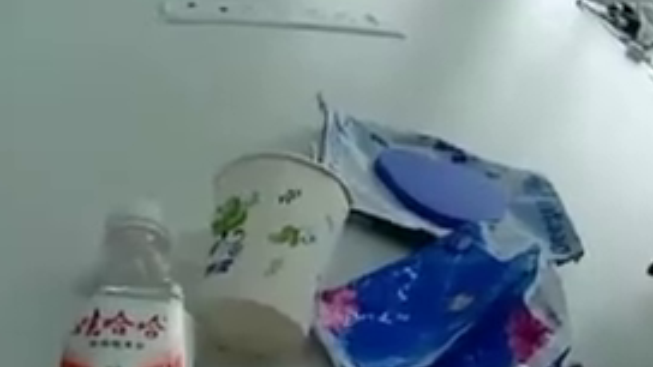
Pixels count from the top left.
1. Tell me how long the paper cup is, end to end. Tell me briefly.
The estimated length of the paper cup is 9.7 centimeters.
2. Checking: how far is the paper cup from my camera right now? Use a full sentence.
Relative to the camera, the paper cup sits at a depth of 22.4 centimeters.
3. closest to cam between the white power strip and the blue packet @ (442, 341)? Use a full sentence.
Of the blue packet @ (442, 341) and the white power strip, the one nearer the lens is the blue packet.
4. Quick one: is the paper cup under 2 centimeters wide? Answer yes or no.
No
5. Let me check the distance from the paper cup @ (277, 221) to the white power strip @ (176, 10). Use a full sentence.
The distance of the paper cup @ (277, 221) from the white power strip @ (176, 10) is about 35.2 centimeters.
